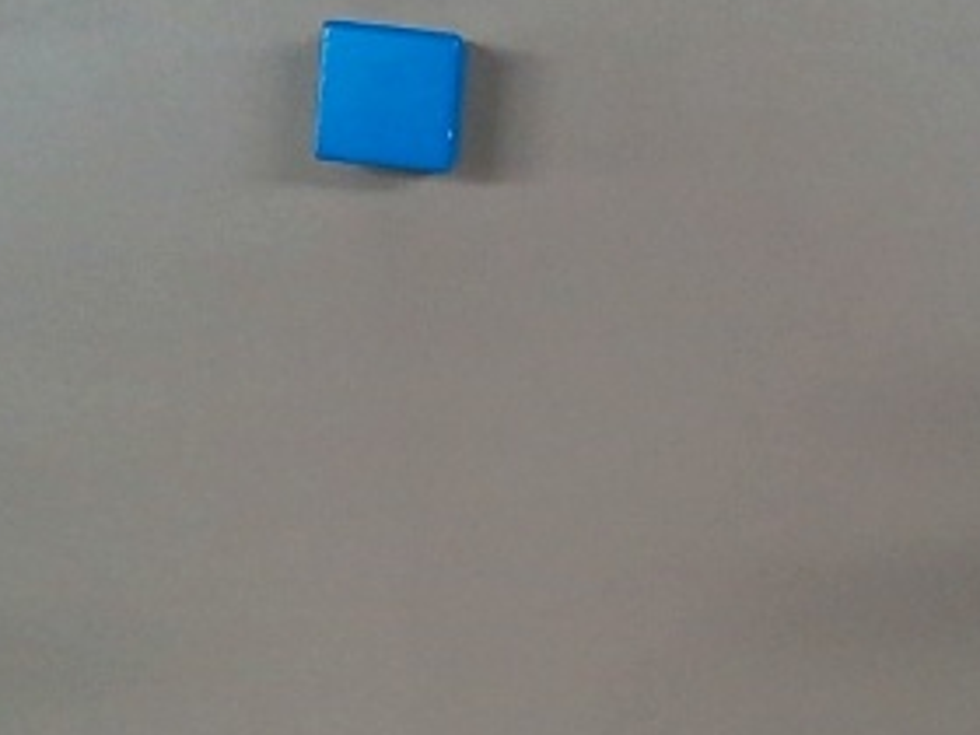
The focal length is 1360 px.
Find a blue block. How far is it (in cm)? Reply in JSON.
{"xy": [390, 82], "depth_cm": 48.4}
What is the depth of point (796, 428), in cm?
56.4
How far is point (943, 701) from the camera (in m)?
0.593
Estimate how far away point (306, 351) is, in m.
0.555
